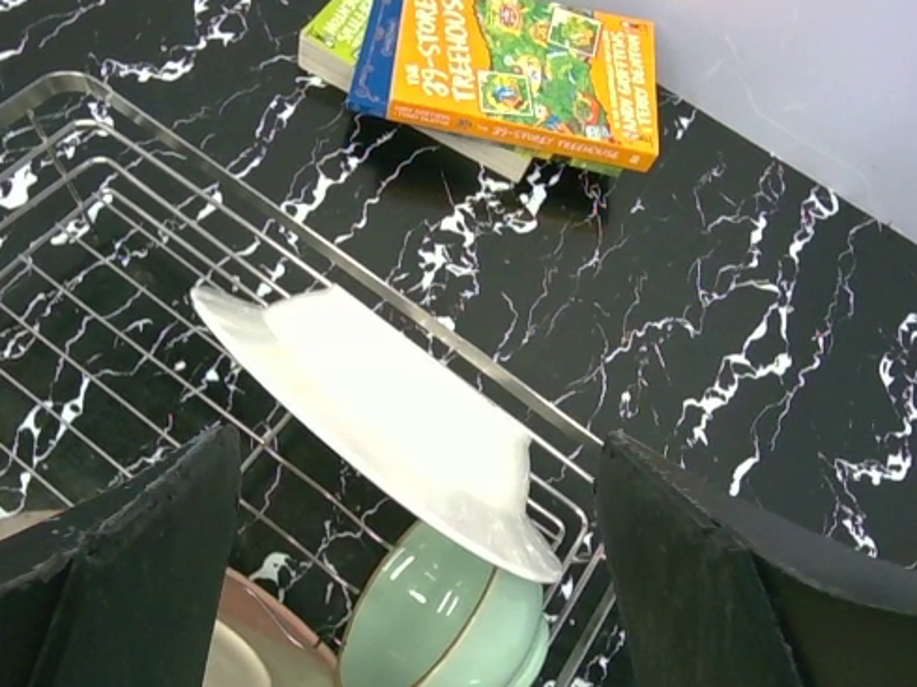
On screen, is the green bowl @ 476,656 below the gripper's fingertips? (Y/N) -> Y.
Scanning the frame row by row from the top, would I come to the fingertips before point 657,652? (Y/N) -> Y.
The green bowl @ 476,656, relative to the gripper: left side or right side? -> Right.
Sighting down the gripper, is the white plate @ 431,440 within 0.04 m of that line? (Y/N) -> N.
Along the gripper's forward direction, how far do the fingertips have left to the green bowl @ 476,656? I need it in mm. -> 18 mm.
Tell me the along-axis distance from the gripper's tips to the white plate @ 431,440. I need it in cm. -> 6.9 cm.
